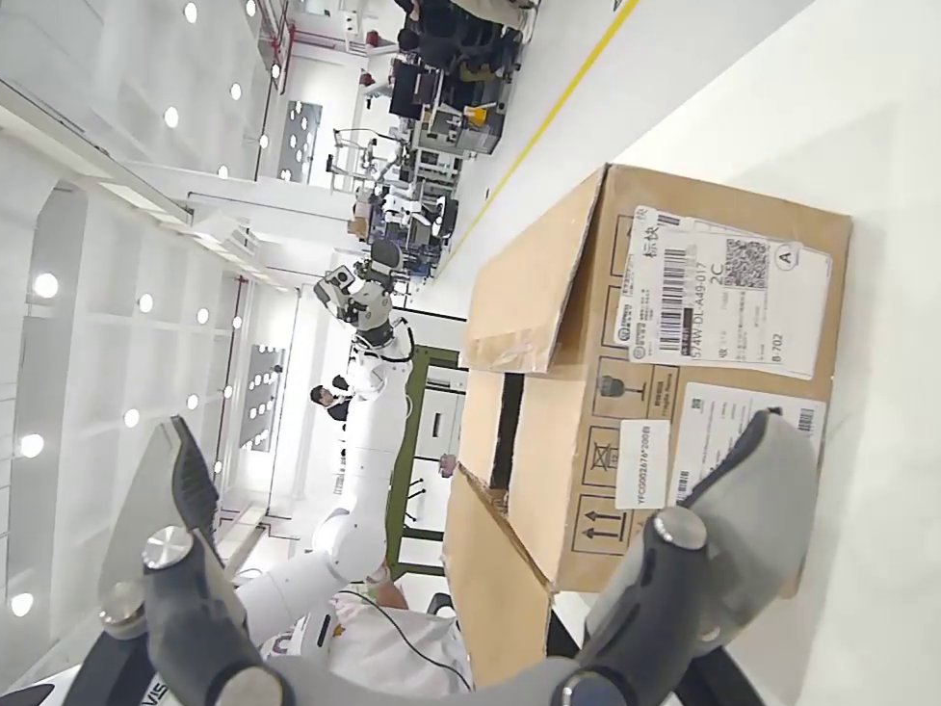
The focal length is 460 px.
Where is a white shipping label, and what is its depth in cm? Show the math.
Pixel: (710, 293)
Opposite edges: (711, 365), (735, 229)
Apparent size = √((735 - 711)² + (365 - 229)²) = 138 px
Real size ≈ 7.8 cm
Distance = focal length × real size / apparent size = 460 × 7.8 / 138 = 26.0 cm
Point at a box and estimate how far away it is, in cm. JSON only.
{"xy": [582, 434], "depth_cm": 25.0}
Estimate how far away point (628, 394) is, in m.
0.253
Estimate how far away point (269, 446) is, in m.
7.339
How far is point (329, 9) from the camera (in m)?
6.193
